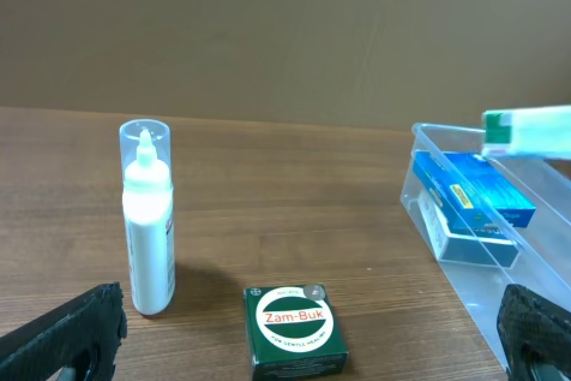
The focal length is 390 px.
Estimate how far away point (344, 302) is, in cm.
33.2
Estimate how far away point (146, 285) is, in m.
0.27
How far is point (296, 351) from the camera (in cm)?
25.6
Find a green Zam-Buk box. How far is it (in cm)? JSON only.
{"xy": [298, 350], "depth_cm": 25.6}
